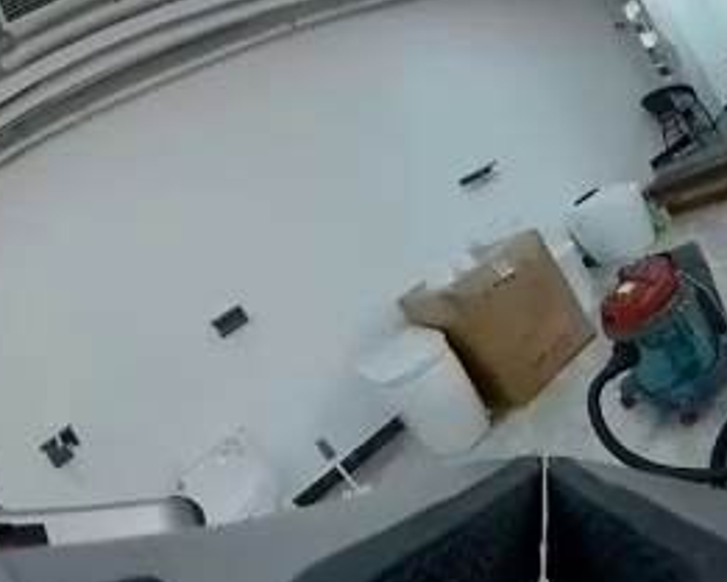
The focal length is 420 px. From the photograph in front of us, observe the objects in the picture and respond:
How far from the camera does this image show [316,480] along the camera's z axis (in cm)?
241.9

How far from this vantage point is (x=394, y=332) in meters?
2.565

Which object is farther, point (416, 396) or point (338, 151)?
point (338, 151)

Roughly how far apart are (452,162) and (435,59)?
0.808 metres

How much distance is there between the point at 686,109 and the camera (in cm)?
288.0

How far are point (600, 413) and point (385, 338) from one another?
5.344 feet

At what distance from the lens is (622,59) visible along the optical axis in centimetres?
321.4

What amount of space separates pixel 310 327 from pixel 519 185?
1713 millimetres

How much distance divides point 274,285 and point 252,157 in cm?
73.8

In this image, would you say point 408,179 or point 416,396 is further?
point 408,179

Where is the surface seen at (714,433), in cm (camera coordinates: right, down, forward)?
(89.7, 43.0, 84.7)

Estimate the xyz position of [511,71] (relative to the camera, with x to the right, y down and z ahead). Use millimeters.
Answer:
(1048, -1738, 2895)

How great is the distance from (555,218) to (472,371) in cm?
154.5

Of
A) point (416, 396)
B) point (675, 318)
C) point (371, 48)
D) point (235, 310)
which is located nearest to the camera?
point (675, 318)

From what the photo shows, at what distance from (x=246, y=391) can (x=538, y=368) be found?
153.0cm

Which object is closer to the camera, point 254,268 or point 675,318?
point 675,318

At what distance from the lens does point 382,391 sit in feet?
6.165

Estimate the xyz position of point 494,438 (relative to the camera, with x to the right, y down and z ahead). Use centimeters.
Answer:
(52.4, 65.1, 173.5)

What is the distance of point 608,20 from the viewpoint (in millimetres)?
3241

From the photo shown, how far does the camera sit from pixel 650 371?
3.489ft

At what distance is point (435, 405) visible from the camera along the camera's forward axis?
177.2cm

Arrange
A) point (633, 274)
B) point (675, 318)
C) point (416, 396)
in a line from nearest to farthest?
point (675, 318)
point (633, 274)
point (416, 396)

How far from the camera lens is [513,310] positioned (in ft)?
5.822
